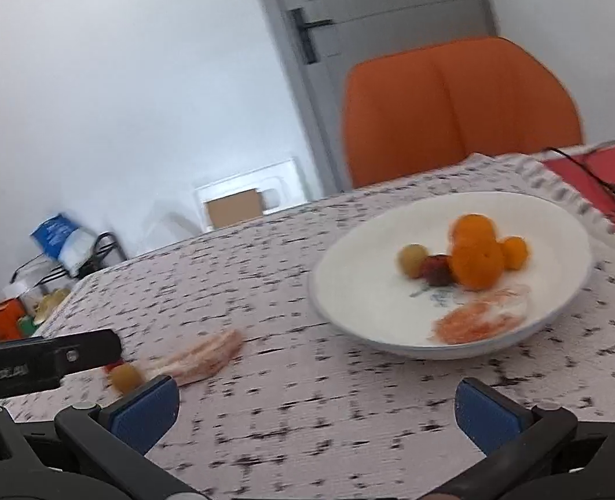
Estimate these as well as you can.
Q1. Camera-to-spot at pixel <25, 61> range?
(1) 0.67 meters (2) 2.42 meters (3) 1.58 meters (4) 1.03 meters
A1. (3) 1.58 meters

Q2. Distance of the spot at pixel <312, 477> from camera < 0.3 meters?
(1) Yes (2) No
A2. (1) Yes

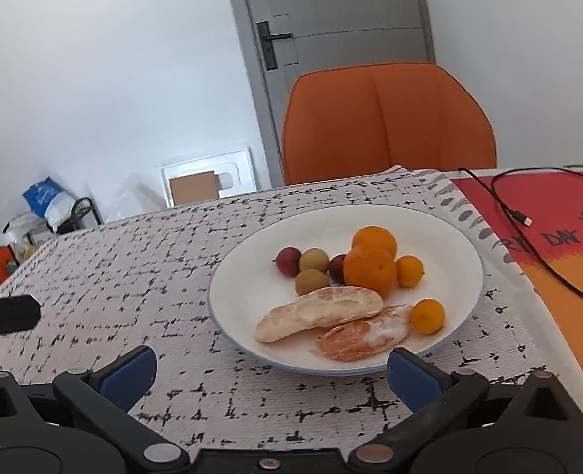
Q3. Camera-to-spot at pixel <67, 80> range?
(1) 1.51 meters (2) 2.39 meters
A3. (1) 1.51 meters

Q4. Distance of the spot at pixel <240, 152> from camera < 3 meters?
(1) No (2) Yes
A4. (2) Yes

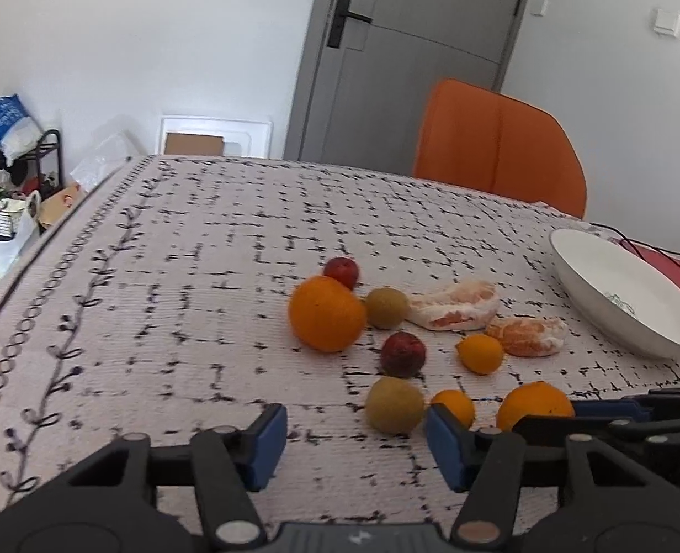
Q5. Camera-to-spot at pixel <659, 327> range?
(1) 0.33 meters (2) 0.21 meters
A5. (1) 0.33 meters

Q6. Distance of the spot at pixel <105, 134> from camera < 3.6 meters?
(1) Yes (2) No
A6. (1) Yes

